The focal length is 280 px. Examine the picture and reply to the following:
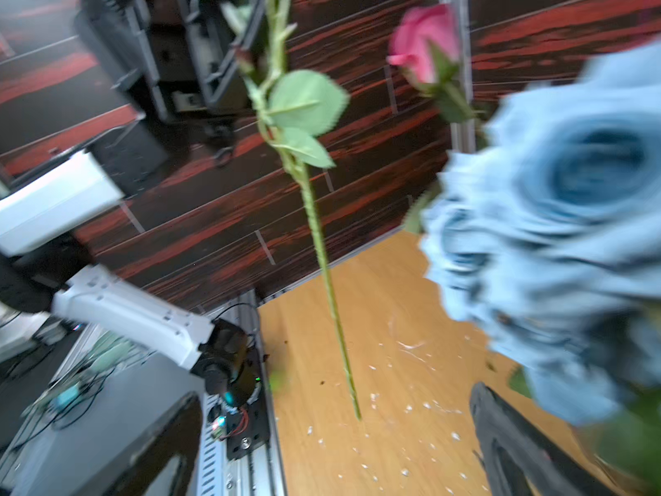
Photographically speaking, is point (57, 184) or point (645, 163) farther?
point (57, 184)

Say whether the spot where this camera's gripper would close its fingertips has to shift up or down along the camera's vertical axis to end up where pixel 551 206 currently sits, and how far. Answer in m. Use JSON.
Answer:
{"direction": "up", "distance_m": 0.063}

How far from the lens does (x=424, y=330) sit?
514 millimetres

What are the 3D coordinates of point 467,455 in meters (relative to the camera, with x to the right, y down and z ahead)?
(0.172, 0.243, 0.351)

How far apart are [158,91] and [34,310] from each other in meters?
0.36

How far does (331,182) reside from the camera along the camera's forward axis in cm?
76.6

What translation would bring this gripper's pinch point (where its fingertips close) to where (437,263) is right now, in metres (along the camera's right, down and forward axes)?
(0.054, -0.043, 0.047)

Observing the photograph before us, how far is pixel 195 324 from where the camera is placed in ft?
1.42

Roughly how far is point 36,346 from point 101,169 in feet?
3.69

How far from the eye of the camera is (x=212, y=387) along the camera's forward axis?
0.45m

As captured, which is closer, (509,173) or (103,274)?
(509,173)

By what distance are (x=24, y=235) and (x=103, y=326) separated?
0.14 metres

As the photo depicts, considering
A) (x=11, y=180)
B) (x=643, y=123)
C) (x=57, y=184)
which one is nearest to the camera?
(x=643, y=123)

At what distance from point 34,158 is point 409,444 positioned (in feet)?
2.70

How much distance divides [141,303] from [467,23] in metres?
0.89

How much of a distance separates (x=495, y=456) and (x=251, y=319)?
0.67 m

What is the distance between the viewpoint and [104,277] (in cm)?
39.3

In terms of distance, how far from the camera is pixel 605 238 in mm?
82

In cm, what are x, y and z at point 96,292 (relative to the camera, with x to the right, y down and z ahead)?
(-32.1, 5.7, 37.9)

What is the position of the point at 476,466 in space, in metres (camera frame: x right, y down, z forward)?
(0.178, 0.248, 0.340)

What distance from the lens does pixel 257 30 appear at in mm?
139

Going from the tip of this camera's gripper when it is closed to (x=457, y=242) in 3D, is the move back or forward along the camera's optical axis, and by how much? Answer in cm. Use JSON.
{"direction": "forward", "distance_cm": 3.3}

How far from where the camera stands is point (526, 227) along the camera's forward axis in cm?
9.7

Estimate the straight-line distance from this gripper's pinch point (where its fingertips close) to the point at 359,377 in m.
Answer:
0.42

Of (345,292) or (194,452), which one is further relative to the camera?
(345,292)

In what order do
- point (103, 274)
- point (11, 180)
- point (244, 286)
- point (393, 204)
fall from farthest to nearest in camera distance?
point (393, 204) → point (244, 286) → point (11, 180) → point (103, 274)

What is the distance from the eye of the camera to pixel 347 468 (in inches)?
15.03
